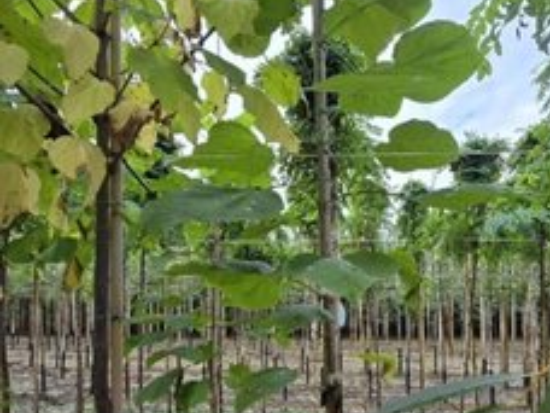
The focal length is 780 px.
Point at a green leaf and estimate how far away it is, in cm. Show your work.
Pixel: (411, 71)
Endpoints: (341, 102), (474, 42)
Size in pixels = sqrt((474 - 341)^2 + (102 - 42)^2) = 146 px
Real size ≈ 23.9 cm
Depth = focal length * real size / size in pixels = 780 * 23.9 / 146 = 127.7 cm
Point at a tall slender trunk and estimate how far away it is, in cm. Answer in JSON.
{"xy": [326, 406], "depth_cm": 160.1}
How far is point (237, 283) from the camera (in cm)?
133.9
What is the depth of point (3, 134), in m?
1.271
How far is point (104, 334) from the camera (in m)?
1.569
